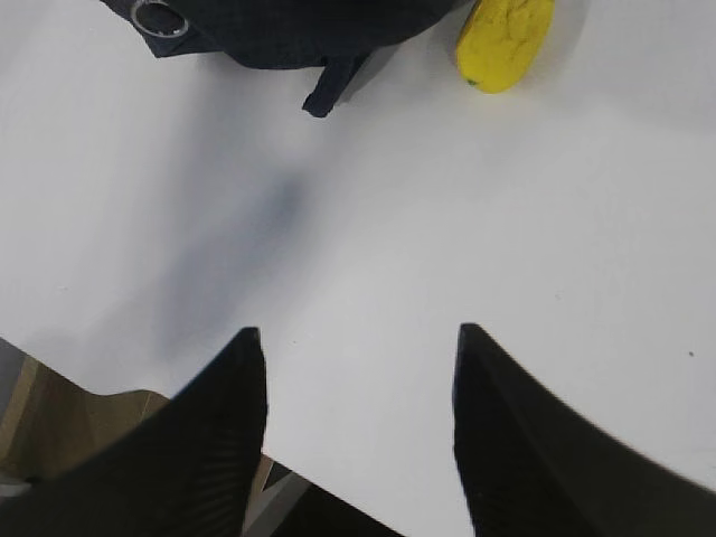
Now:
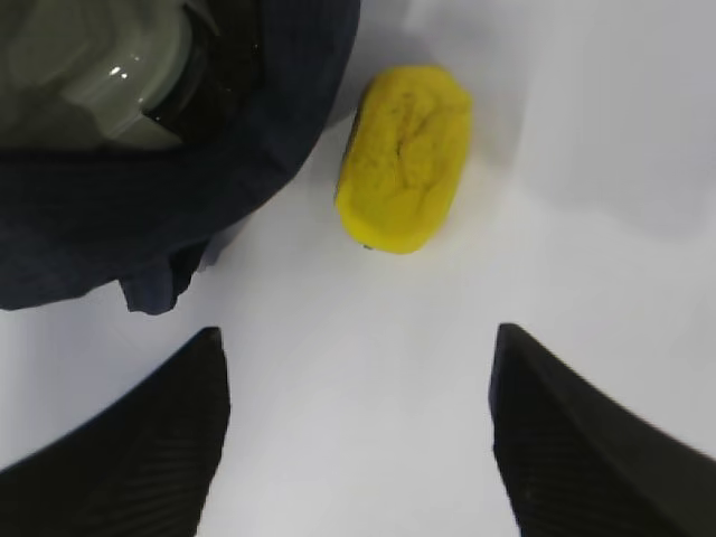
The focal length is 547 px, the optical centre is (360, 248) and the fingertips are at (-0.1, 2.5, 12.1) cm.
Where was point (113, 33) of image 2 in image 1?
out of view
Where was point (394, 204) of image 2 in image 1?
[497, 50]
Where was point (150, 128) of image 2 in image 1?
out of view
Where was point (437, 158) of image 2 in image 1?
[531, 24]
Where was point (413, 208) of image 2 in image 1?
[509, 56]
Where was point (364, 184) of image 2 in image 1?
[480, 33]
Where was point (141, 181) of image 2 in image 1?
out of view
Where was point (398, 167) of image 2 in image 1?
[505, 25]
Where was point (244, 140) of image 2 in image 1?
out of view
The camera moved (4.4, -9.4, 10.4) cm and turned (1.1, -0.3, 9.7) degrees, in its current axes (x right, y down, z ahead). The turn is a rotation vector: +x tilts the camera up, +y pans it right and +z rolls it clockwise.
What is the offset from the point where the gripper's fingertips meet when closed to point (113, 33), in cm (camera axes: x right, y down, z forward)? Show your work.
Match in image 1: out of view, so can't triangulate
Depth ≈ 18.8 cm
Right of the camera = (x - centre x) * depth / focal length = (113 - 360) * 18.8 / 547 = -8.5 cm
Down from the camera = (y - centre y) * depth / focal length = (33 - 248) * 18.8 / 547 = -7.4 cm
From the fingertips = (right, down, depth) - fingertips = (-8.5, -7.4, 18.8) - (-0.1, 2.5, 12.1) = (-8.4, -9.9, 6.7) cm
Between the fingers? no
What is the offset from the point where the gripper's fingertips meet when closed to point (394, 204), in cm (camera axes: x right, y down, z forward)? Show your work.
Match in image 1: (497, 50)
Lens distortion: small
Without the rotation = (497, 50) rotated by (-1.1, 0.3, -9.7) degrees = (465, 41)
Disparity in y = 41 - 204 = -163 px
Pixels from centre = 41 - 248 = -207 px
Depth = (focal length * move down - pixels from centre * move ahead) / disparity = (547 * (-9.4) - (-207) * 10.4) / (-163) = (-5141.8 - (-2152.8)) / (-163) = -2989 / (-163) = 18.3 cm
Right of the camera = (x - centre x) * depth / focal length = (394 - 360) * 18.3 / 547 = 1.1 cm
Down from the camera = (y - centre y) * depth / focal length = (204 - 248) * 18.3 / 547 = -1.5 cm
From the fingertips = (right, down, depth) - fingertips = (1.1, -1.5, 18.3) - (-0.1, 2.5, 12.1) = (1.2, -4.0, 6.2) cm
Between the fingers? no
